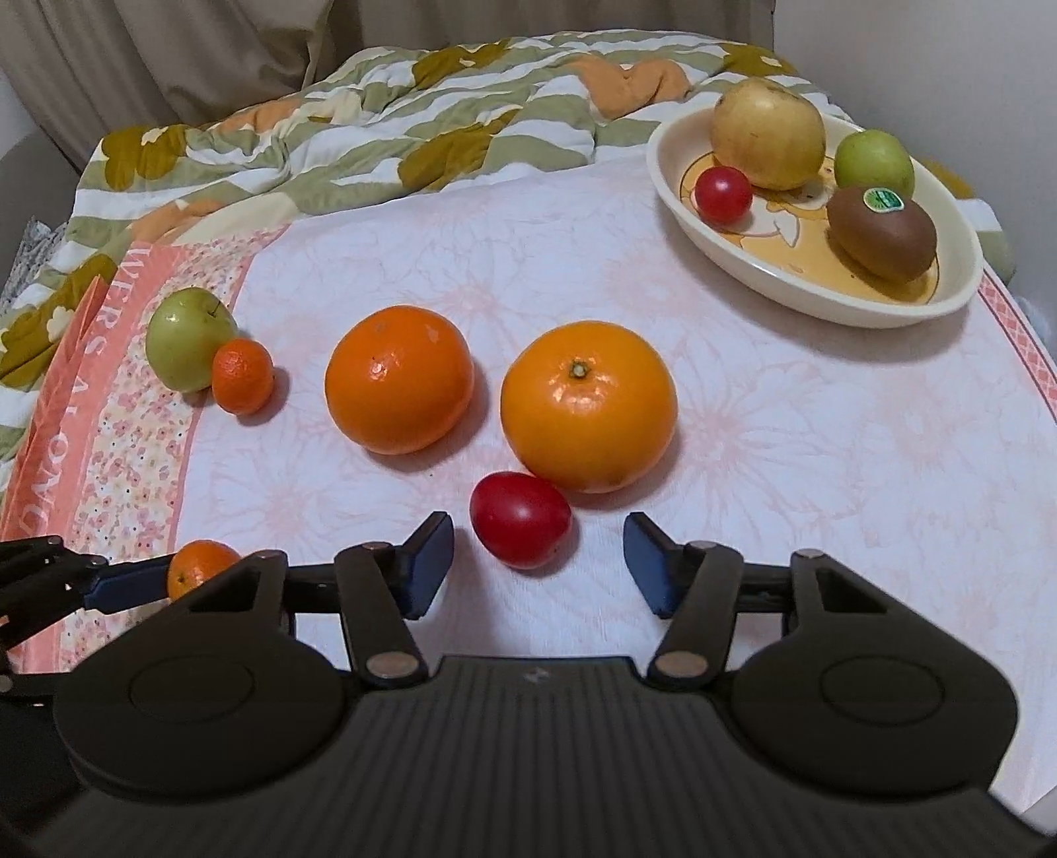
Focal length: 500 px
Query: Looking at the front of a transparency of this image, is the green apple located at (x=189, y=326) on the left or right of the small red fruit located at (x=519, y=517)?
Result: left
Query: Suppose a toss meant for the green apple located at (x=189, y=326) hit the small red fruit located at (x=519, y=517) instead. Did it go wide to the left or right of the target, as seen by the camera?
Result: right
